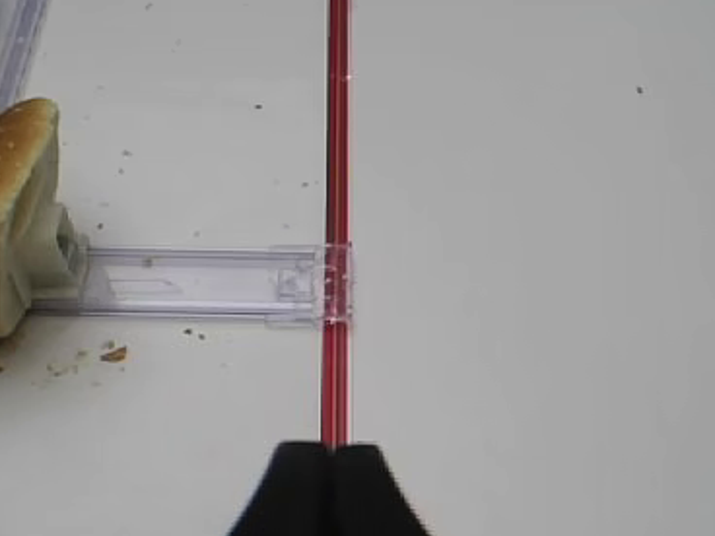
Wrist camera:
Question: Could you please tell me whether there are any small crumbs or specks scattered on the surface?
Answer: Yes, there are.

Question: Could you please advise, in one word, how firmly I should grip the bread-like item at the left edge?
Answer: Gently

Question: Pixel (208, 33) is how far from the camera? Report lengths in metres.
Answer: Roughly 0.482m.

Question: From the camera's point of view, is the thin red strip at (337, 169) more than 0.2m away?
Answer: Yep

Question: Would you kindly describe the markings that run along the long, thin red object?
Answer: Lengthwise stripes

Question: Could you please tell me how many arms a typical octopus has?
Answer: A typical octopus has eight arms.

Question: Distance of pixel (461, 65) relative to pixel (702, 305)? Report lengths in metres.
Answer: It's about 0.168m.

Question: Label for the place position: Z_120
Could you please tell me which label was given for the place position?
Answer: Z_120

